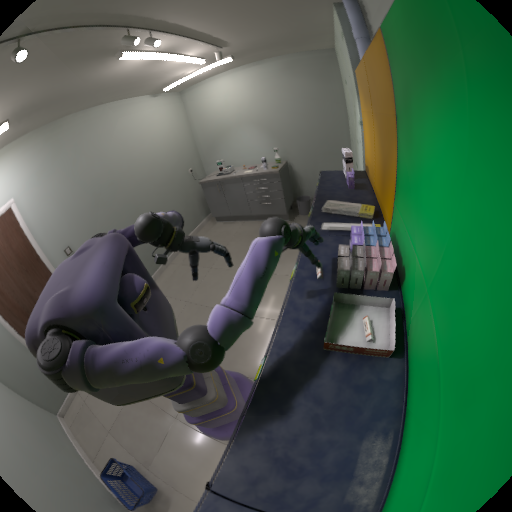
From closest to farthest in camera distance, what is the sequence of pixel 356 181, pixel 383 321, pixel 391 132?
pixel 383 321 → pixel 391 132 → pixel 356 181

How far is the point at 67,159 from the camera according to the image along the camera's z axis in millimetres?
1352

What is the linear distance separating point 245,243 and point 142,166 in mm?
1902

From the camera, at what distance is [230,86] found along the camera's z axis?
242.0cm

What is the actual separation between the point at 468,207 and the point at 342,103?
2996 mm

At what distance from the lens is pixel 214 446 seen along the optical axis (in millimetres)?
1016

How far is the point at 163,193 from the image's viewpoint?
280.2cm

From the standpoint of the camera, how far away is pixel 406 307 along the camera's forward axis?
428mm

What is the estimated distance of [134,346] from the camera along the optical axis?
0.285 metres

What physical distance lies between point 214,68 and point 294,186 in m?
2.338

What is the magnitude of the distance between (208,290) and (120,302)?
6.485 ft

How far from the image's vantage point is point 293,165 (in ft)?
10.004

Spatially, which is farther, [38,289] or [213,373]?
[38,289]

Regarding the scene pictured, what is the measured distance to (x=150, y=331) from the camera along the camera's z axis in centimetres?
50.2

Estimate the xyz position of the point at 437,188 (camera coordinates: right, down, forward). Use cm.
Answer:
(34.3, -12.8, 26.1)

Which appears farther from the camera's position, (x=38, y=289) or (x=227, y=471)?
(x=38, y=289)

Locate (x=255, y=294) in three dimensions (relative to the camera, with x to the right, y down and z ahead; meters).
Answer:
(-0.001, 0.071, 0.369)

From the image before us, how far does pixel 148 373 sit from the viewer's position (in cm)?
27.1

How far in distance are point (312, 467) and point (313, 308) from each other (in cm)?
41.1

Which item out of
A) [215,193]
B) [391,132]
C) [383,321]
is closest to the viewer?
[383,321]

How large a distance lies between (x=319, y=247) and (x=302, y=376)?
47.6cm

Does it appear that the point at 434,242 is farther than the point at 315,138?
No

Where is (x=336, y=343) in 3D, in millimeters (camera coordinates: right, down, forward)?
(198, 215, 441)
